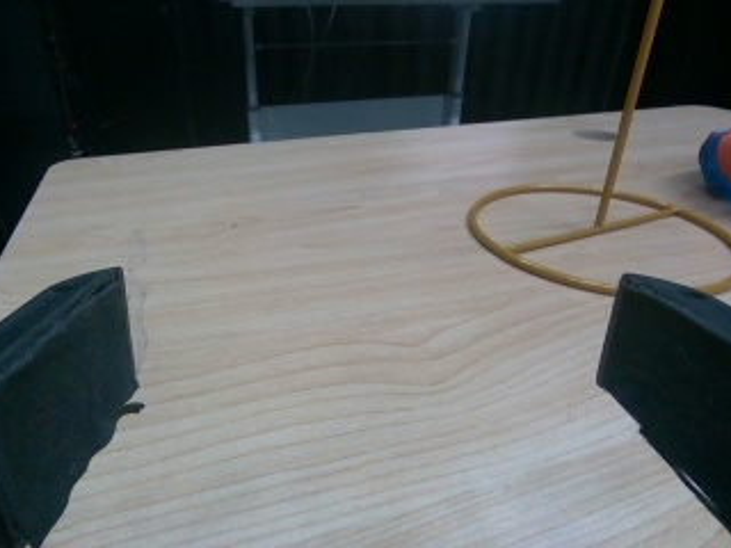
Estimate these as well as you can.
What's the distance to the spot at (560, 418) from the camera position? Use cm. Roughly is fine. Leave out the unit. 19
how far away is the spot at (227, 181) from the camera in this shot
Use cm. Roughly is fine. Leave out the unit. 41
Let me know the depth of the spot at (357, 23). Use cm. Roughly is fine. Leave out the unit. 176
